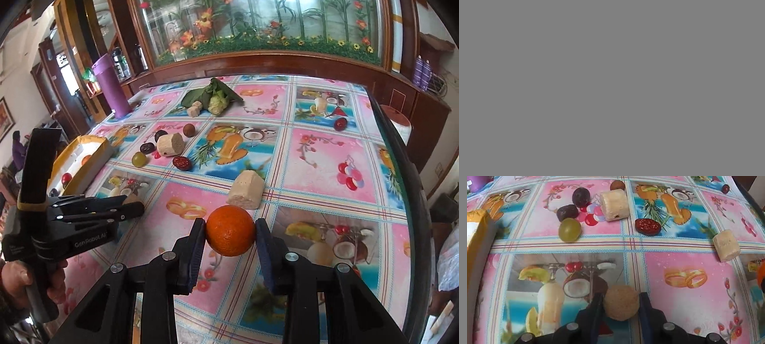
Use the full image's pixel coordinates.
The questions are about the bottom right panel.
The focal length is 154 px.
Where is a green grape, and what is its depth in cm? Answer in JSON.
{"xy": [569, 229], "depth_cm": 14.7}
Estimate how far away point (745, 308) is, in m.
0.13
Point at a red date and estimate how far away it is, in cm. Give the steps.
Position in the image: (647, 227)
Endpoints: (634, 227), (662, 227)
Size in pixels = 662 − 634 = 28 px
True size ≈ 3.1 cm
Distance from the camera = focal length × true size ÷ size in pixels = 154 × 3.1 ÷ 28 = 17.1 cm
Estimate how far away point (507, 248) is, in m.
0.15
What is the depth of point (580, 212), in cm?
18.5
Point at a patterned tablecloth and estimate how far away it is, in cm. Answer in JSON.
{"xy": [684, 305], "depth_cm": 13.2}
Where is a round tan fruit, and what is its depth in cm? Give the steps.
Position in the image: (621, 302)
Endpoints: (621, 284), (621, 321)
Size in pixels = 321 − 284 = 37 px
True size ≈ 2.9 cm
Distance from the camera = focal length × true size ÷ size in pixels = 154 × 2.9 ÷ 37 = 12.1 cm
